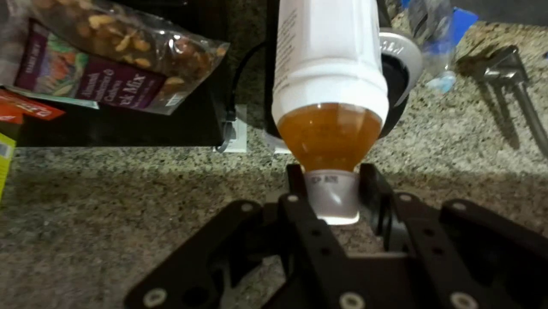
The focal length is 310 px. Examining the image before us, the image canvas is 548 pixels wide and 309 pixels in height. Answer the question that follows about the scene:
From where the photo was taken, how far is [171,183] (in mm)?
599

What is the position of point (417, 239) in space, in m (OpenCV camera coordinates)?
(0.042, 0.025, 0.094)

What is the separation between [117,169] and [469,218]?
0.610 m

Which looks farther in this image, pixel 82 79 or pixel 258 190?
pixel 258 190

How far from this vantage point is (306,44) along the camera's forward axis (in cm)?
17.3

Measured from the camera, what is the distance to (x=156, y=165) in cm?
60.7

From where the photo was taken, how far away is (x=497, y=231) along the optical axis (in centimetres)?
10.4

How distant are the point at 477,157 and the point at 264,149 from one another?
0.452 metres

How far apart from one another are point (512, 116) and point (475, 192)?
209 mm

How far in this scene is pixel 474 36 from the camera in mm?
749

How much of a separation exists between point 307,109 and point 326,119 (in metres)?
0.011

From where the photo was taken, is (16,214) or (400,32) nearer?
(400,32)

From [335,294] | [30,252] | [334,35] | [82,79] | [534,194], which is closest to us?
[335,294]

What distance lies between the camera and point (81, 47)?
0.263 m

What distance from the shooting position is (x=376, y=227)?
141 mm

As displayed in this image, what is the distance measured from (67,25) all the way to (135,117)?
0.772 feet

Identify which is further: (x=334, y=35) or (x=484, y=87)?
(x=484, y=87)

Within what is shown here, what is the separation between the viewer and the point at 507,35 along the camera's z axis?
75.8 centimetres

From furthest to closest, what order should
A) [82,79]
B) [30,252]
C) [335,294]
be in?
[30,252], [82,79], [335,294]

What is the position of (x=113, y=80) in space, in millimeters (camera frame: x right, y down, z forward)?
(-151, -69, 291)

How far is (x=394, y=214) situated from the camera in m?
0.119

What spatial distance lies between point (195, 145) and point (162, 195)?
11.0cm

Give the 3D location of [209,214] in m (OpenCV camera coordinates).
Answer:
(-0.126, 0.112, 0.588)
